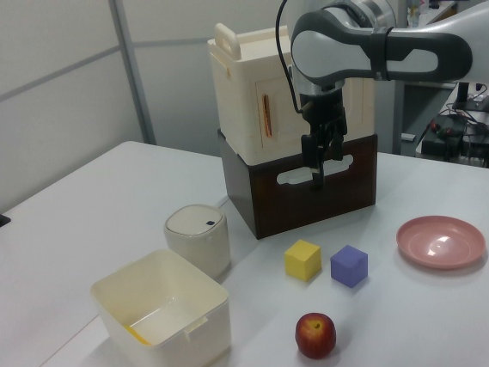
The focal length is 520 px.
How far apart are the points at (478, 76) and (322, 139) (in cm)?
33.4
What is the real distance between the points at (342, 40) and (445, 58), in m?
0.140
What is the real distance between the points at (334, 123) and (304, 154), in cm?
9.1
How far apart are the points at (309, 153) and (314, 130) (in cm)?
4.5
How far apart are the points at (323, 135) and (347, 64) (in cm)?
23.4
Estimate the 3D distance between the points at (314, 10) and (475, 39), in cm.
27.6
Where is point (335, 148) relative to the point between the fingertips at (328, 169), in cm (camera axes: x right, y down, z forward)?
1.5, -4.4, 1.9
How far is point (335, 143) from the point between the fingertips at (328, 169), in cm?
5.5
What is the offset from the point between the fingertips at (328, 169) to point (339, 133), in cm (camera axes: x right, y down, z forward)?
1.9, -6.7, -2.3
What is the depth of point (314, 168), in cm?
95.6
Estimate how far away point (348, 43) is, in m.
0.702
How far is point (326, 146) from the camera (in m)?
0.942
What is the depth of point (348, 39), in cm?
70.0
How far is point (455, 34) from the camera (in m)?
0.636
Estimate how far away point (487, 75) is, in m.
0.652
